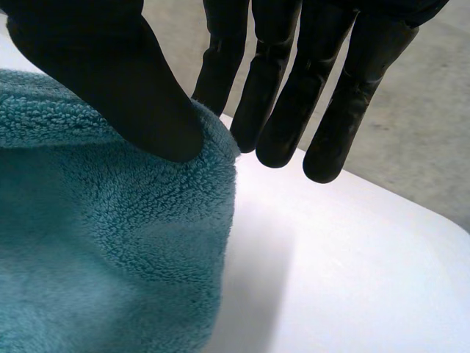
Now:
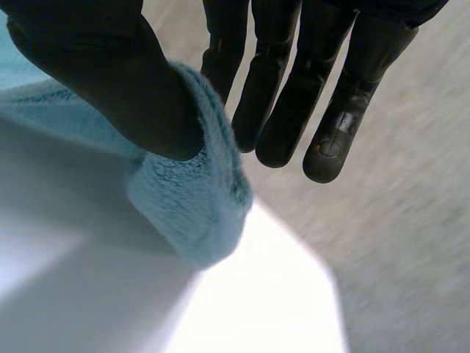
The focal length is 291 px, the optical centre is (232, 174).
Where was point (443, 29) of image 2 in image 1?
out of view
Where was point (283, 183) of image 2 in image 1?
[374, 147]
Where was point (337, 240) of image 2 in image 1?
[455, 188]
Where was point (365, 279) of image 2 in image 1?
out of view
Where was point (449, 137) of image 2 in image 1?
out of view
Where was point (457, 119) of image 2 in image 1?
out of view
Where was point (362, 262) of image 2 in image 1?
out of view
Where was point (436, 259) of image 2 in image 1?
out of view
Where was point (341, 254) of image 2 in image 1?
[466, 201]
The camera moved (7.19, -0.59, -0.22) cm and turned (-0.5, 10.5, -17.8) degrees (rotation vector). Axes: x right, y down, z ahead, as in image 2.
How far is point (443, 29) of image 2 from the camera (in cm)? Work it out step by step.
In image 1: out of view, so can't triangulate
Depth by eye: about 50.1 cm
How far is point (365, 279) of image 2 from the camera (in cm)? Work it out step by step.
In image 1: out of view, so can't triangulate
Depth by eye: about 64.6 cm
